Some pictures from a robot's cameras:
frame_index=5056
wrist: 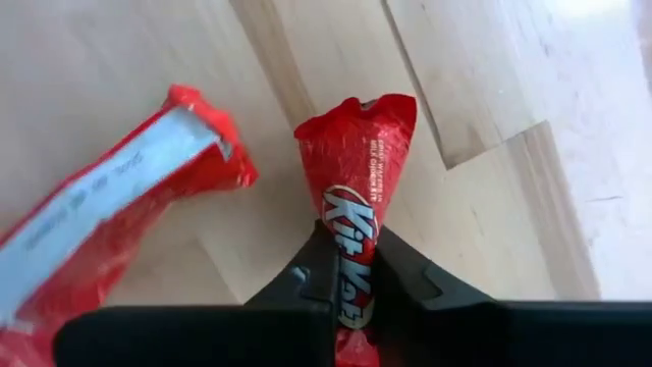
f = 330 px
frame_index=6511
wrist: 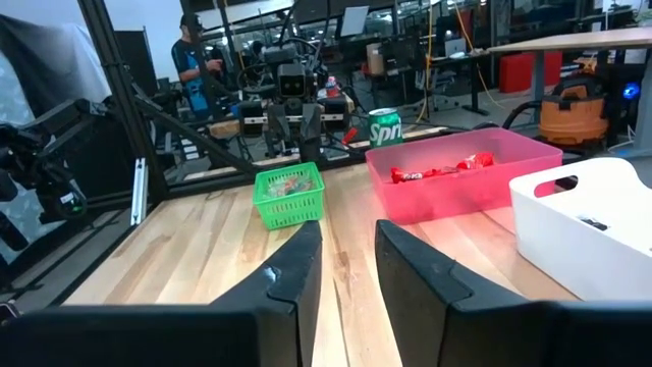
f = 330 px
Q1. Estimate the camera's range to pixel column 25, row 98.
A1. 2626 millimeters from the camera.

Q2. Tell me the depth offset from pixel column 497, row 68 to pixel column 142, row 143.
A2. -3719 millimeters.

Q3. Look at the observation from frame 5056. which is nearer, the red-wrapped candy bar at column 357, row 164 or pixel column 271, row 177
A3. The red-wrapped candy bar at column 357, row 164 sits closer.

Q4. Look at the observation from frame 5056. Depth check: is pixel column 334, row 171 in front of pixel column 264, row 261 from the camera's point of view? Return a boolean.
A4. True

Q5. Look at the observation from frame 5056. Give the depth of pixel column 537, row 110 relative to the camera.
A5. I'd say 123 millimeters.

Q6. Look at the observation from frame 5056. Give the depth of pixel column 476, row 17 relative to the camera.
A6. About 115 millimeters from the camera.

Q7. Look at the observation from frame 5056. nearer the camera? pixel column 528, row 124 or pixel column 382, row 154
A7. Closer: pixel column 382, row 154

